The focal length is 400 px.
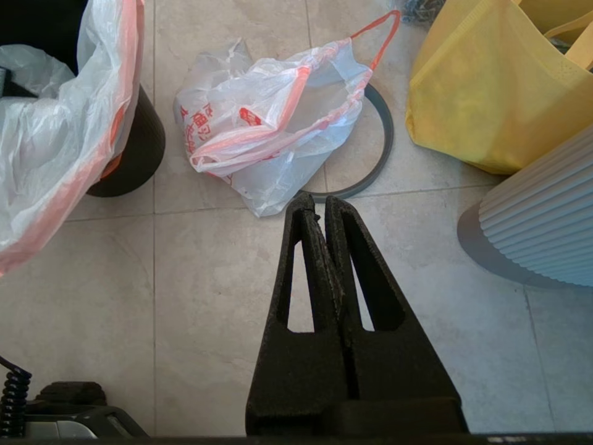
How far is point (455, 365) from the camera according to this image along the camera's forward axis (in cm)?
62.9

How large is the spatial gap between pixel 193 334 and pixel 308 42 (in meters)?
0.559

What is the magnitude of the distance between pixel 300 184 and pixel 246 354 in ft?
0.924

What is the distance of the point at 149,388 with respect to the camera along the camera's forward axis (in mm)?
613

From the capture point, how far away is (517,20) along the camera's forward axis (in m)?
0.414

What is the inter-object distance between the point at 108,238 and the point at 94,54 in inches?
12.84

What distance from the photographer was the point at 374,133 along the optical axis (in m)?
0.707

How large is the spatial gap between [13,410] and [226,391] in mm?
304

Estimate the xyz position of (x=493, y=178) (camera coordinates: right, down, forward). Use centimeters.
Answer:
(33.9, -7.5, 69.0)

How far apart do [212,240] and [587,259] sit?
0.525 meters

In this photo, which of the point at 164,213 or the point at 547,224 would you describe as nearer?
the point at 547,224

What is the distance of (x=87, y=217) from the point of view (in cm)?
68.0

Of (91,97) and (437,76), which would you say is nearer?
(91,97)

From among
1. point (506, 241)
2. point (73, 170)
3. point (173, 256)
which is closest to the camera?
point (73, 170)

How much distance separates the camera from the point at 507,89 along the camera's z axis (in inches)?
19.81

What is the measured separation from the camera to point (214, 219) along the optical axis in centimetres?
67.7

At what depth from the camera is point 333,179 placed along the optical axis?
689mm

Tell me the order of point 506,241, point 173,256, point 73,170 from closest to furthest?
point 73,170, point 506,241, point 173,256

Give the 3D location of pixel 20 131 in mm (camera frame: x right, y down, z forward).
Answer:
(-295, -97, 417)

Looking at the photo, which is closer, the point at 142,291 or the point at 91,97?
the point at 91,97

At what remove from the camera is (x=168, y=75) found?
0.727 meters

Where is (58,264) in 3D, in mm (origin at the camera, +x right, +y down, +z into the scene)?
(-402, 70, 662)

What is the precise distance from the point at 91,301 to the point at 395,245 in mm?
509
